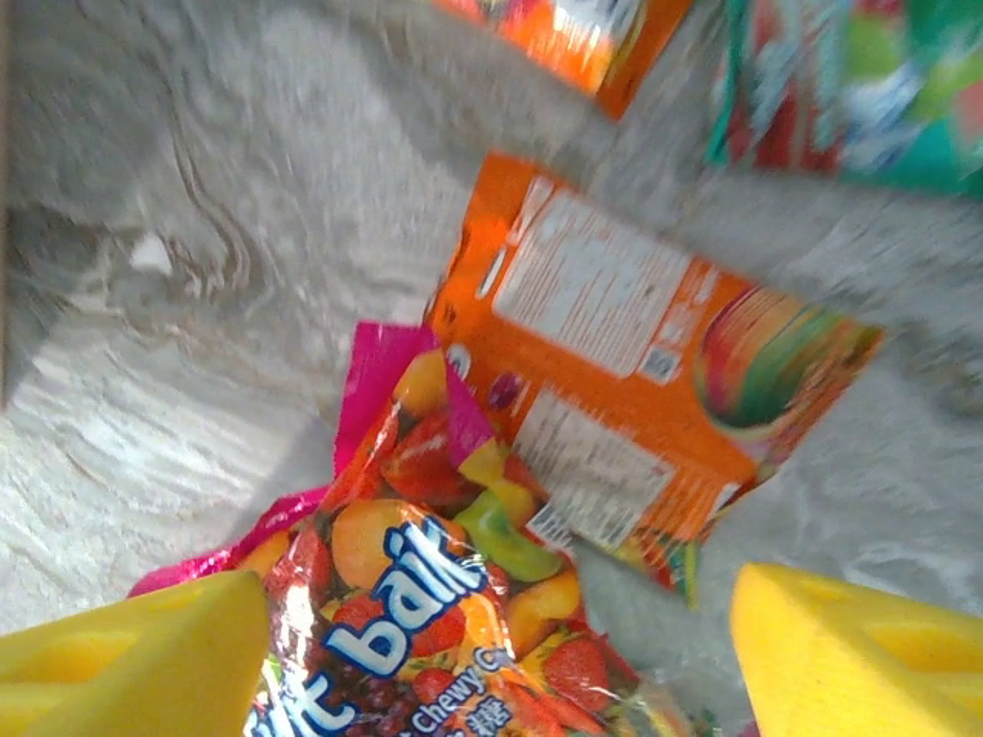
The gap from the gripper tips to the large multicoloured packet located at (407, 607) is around 12.0 centimeters.
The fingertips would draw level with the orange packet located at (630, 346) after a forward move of 13.9 centimeters.
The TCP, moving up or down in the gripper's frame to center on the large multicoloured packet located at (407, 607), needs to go 8.6 centimeters down.
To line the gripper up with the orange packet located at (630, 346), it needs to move 5.1 centimeters right.
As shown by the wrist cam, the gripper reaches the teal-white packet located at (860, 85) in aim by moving up.
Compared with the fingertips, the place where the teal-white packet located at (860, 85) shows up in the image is higher.
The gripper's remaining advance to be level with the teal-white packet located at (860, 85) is 15.8 centimeters.
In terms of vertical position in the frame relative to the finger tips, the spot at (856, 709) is further down.
